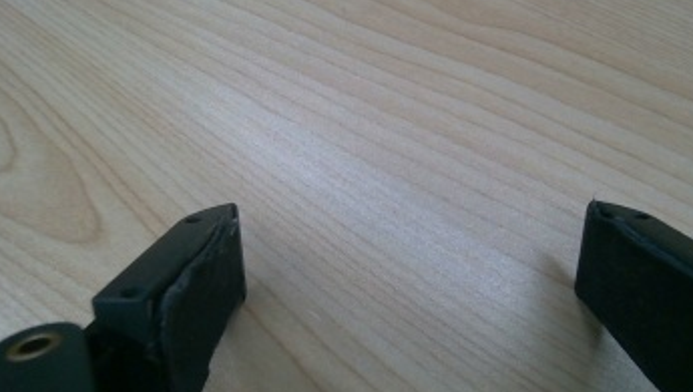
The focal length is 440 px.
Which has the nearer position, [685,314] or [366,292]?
[685,314]

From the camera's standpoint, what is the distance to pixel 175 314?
0.06 meters

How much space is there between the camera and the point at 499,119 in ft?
0.41

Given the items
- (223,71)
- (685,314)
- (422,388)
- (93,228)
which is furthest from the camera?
(223,71)

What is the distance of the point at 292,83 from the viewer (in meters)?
0.13

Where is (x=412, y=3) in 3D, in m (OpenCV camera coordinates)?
(0.023, -0.067, 0.149)

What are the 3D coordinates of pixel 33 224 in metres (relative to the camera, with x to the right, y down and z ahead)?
(-0.079, 0.007, 0.116)

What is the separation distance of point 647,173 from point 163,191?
130mm

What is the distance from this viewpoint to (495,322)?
9.7 cm

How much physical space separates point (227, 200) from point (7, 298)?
0.178 feet

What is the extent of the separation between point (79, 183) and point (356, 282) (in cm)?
7.9

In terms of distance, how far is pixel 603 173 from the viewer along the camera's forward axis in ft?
0.37

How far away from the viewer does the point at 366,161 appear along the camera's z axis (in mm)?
119

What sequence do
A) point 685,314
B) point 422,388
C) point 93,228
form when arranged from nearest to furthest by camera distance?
point 685,314, point 422,388, point 93,228

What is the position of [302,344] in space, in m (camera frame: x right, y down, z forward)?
(-0.010, 0.033, 0.098)

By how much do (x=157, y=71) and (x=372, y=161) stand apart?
0.07 m

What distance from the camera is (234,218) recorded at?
3.41 inches

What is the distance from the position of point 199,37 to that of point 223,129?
4.0 centimetres

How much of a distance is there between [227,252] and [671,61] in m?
0.14

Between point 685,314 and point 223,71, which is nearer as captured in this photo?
point 685,314

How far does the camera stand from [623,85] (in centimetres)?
12.8

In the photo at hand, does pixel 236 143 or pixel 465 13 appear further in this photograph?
pixel 465 13

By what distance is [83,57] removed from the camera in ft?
0.47
